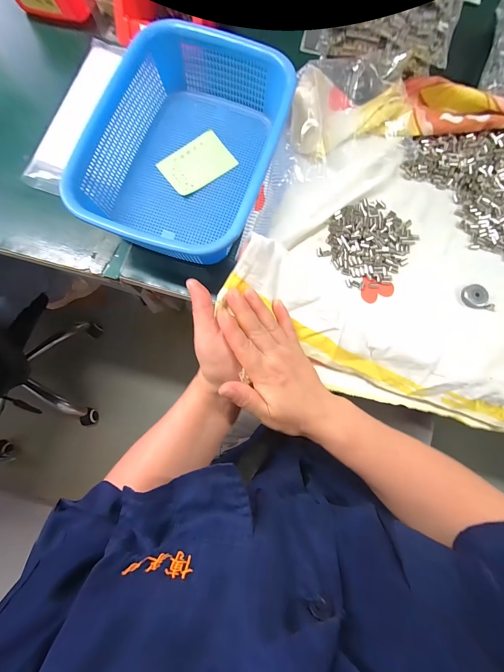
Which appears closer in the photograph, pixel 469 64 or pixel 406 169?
pixel 406 169

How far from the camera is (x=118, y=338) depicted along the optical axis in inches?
46.75

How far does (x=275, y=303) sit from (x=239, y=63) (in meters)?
0.334

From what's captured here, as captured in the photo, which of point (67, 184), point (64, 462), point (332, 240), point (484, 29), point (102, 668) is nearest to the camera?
point (102, 668)

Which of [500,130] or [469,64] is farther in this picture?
[469,64]

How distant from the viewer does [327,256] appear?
35.6cm

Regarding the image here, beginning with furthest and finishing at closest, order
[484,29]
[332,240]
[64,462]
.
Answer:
[64,462] > [484,29] > [332,240]

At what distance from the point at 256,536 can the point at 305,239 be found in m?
0.324

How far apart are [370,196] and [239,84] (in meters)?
0.239

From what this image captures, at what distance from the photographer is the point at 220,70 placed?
36.8 centimetres

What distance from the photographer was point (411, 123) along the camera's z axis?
0.367m

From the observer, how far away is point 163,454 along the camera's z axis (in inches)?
10.45

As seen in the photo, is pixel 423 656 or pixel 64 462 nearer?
pixel 423 656

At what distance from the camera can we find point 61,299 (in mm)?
943

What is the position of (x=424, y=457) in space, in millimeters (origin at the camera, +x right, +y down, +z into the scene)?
(162, 114, 252)

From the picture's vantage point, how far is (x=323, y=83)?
1.211ft

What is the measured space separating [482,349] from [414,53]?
373mm

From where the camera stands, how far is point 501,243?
1.168ft

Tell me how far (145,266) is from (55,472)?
111.3 centimetres

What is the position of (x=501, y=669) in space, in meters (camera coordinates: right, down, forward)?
(0.120, 0.161, 0.130)

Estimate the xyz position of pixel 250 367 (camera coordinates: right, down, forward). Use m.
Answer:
(-0.002, 0.029, 0.247)

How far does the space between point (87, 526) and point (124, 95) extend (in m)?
0.466

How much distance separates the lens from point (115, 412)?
1.189m
